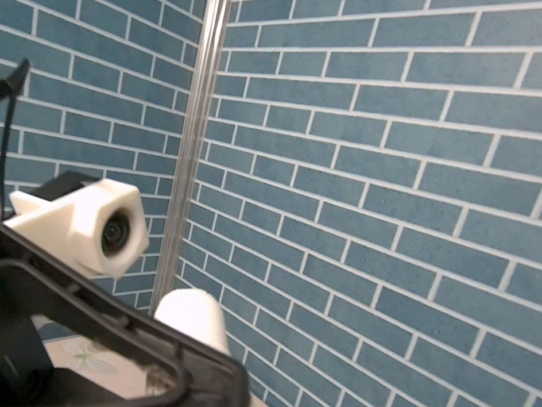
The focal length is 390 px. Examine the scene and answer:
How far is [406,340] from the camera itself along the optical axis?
0.560m

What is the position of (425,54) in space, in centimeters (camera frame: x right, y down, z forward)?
(18.7, -17.5, 58.2)

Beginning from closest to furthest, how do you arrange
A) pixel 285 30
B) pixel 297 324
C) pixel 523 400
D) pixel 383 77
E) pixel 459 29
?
pixel 523 400, pixel 459 29, pixel 383 77, pixel 297 324, pixel 285 30

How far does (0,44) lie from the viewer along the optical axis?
1.663 ft

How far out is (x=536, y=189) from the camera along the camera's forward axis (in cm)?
50.1

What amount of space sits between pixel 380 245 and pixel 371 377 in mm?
178

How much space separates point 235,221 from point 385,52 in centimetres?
34.5

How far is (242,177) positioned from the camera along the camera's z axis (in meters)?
0.751

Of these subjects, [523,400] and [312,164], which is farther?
[312,164]

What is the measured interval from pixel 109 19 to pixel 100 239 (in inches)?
24.41

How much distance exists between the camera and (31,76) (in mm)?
548

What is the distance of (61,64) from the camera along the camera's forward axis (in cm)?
58.2

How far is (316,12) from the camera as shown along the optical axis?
0.683m

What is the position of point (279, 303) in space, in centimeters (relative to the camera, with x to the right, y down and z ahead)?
(1.0, 16.5, 68.3)

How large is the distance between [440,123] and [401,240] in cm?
14.4

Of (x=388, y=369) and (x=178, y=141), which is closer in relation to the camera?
(x=388, y=369)

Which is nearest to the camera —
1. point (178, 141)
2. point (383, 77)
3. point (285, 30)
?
point (383, 77)

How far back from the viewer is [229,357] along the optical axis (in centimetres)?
8.6

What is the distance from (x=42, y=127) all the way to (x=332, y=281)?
1.682 ft

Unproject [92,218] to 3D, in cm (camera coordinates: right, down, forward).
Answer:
(-6.4, 0.5, 12.8)

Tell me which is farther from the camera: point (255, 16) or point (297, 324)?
point (255, 16)

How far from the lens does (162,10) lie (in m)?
0.711

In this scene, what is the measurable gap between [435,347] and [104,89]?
2.035 feet
